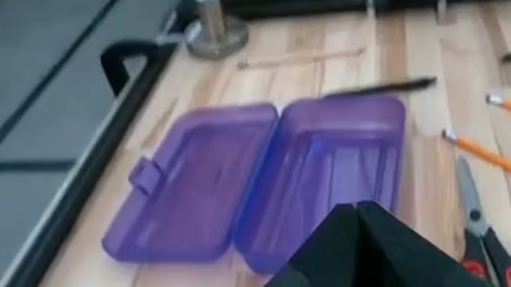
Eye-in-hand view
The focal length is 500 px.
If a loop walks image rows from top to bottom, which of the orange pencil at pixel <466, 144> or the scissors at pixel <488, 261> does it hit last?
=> the scissors
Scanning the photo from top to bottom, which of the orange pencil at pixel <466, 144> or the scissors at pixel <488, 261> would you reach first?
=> the orange pencil
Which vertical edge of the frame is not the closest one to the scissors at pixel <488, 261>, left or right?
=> left
